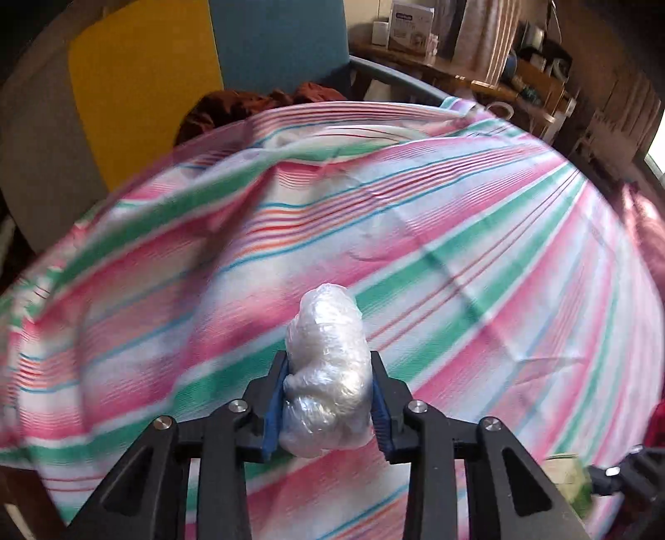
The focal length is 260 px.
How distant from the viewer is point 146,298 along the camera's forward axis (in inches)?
5.12

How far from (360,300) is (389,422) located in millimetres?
78

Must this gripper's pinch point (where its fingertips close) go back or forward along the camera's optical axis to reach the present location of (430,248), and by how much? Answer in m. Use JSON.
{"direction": "forward", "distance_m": 0.030}

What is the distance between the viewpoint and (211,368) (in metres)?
0.11

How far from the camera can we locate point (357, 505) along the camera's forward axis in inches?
3.40

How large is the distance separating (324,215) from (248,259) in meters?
0.06

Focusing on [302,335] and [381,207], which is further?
[381,207]

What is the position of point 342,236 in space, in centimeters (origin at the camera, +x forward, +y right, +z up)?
(16.1, 0.9, 3.2)

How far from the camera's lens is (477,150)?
0.24 meters

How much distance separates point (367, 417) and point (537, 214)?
0.874ft

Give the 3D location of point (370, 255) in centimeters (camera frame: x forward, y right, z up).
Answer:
(15.5, 2.6, 1.9)

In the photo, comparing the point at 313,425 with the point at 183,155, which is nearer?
the point at 313,425

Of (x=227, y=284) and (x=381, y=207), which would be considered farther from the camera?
(x=381, y=207)

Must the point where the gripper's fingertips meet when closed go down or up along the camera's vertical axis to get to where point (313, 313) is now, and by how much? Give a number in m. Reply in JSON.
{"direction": "up", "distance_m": 0.024}

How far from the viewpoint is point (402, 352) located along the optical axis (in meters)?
0.13

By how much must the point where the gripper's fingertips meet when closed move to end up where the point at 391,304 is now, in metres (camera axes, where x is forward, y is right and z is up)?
(0.009, 0.036, 0.025)

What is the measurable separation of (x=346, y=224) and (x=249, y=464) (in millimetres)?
151

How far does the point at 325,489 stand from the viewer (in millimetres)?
90

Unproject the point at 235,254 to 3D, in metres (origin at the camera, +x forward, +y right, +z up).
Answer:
(0.132, -0.051, 0.018)

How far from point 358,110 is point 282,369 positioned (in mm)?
248

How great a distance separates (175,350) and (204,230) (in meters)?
0.08

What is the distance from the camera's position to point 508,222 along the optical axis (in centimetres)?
18.3

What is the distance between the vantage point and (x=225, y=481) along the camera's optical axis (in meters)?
0.04

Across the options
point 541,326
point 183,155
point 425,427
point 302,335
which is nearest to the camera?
point 425,427

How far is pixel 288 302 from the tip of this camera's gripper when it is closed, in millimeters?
34

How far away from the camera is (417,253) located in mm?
158

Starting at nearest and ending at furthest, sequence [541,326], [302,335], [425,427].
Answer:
[425,427] → [302,335] → [541,326]
